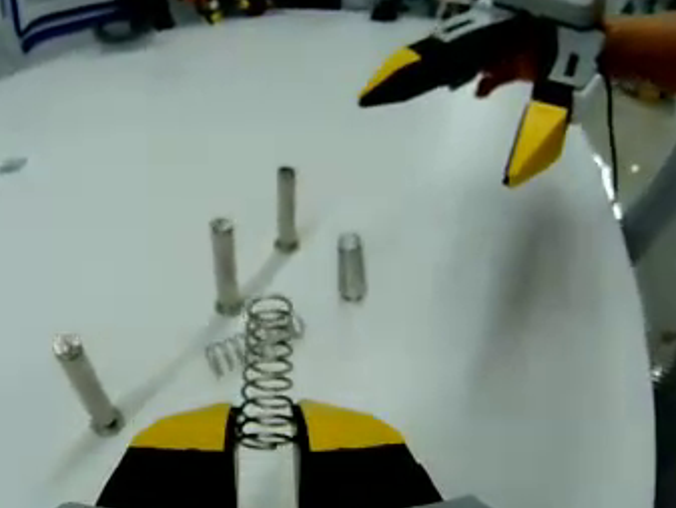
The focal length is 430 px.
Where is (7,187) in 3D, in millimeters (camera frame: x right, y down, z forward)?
(-321, -58, 321)

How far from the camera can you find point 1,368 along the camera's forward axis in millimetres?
174

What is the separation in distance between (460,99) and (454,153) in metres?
0.223

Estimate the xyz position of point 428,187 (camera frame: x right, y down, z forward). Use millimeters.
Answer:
(81, -56, 368)

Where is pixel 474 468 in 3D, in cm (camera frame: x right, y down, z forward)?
(6.5, 9.7, 17.0)

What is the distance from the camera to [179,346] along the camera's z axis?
8.32 inches

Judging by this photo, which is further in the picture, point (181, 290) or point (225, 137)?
point (225, 137)

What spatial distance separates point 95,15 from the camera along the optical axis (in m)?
1.861

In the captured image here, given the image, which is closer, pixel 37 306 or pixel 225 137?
pixel 37 306

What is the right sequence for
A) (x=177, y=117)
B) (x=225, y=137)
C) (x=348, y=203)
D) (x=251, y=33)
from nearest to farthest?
(x=348, y=203), (x=225, y=137), (x=177, y=117), (x=251, y=33)

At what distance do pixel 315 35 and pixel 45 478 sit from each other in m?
1.101

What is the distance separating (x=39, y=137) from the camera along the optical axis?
1.378 ft

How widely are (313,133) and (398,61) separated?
0.734ft

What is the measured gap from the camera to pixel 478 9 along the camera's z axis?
0.823ft

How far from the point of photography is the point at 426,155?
424 millimetres

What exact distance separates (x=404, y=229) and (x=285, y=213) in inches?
3.70

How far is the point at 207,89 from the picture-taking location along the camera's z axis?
0.575 meters

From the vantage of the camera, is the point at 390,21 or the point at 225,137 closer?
the point at 225,137

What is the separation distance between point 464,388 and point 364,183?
0.211 metres

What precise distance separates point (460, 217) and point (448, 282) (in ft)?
0.268

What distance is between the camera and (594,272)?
0.285 metres

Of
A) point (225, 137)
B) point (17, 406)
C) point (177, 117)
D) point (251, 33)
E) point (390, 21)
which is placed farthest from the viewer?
point (390, 21)

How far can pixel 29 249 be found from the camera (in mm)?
254
